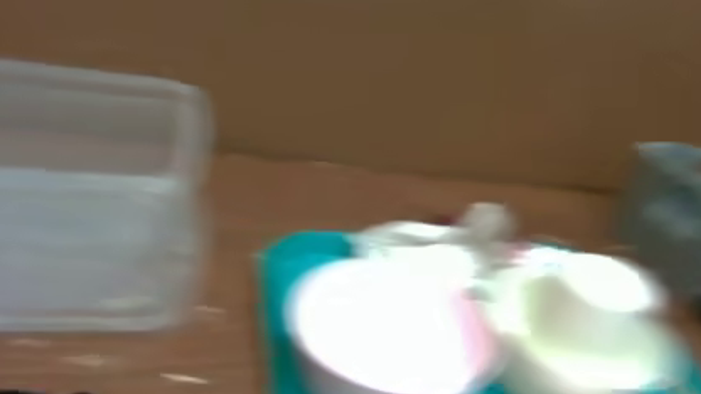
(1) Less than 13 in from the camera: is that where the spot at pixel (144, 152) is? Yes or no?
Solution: no
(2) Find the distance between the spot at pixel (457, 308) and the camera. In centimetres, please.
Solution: approximately 34.5 cm
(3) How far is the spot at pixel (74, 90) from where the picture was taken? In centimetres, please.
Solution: approximately 41.9 cm
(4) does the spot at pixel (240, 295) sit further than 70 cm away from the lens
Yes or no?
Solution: no
